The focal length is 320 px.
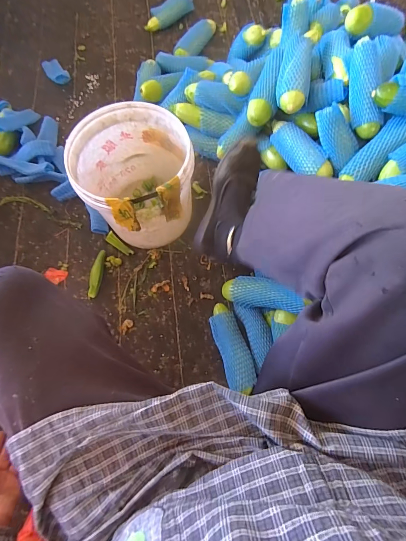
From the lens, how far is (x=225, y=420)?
35.1 cm

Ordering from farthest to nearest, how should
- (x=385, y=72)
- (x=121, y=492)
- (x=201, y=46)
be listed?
(x=201, y=46)
(x=385, y=72)
(x=121, y=492)

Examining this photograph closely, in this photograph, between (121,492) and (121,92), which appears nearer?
(121,492)

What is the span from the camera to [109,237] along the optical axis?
849 mm

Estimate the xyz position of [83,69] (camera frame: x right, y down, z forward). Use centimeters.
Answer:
(-40.0, -67.9, 107.3)

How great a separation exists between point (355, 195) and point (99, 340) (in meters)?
0.335

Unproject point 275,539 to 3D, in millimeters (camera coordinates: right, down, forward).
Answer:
(51, 188, 230)

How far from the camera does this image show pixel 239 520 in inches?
9.72

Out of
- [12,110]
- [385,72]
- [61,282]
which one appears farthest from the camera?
[12,110]

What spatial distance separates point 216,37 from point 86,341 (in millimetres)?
1180

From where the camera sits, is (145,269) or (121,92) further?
(121,92)

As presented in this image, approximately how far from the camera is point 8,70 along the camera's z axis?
43.01 inches

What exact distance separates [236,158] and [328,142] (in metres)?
0.228

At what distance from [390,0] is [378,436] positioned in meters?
1.571

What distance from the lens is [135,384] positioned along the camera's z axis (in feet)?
1.305

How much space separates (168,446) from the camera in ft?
1.189

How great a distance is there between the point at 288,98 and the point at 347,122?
0.136 meters

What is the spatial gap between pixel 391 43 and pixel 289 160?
33.2cm

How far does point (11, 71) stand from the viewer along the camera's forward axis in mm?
1095

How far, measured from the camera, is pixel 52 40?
113.4 centimetres

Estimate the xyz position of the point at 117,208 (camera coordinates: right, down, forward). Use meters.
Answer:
(-0.163, -0.119, 0.616)

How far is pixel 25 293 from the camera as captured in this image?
1.230ft

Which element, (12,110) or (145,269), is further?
(12,110)
